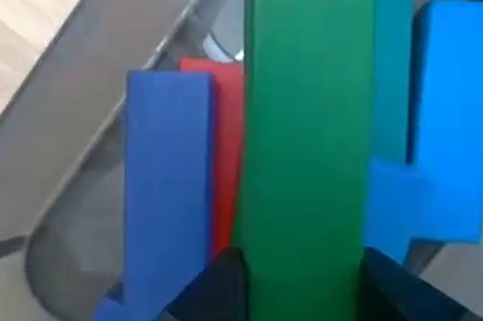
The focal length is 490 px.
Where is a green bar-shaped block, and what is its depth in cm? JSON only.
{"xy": [309, 23], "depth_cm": 8.8}
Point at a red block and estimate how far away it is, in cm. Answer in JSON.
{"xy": [226, 71], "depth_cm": 14.5}
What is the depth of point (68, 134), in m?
0.18
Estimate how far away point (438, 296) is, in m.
0.08
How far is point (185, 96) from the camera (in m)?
0.13
